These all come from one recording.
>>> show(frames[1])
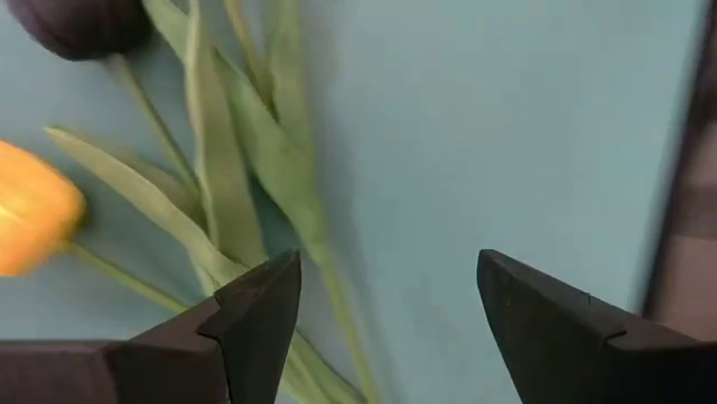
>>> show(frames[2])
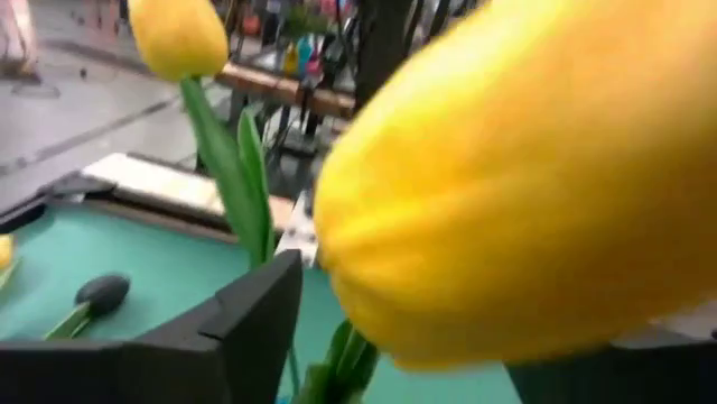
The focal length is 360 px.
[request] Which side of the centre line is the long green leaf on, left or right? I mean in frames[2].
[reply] Left
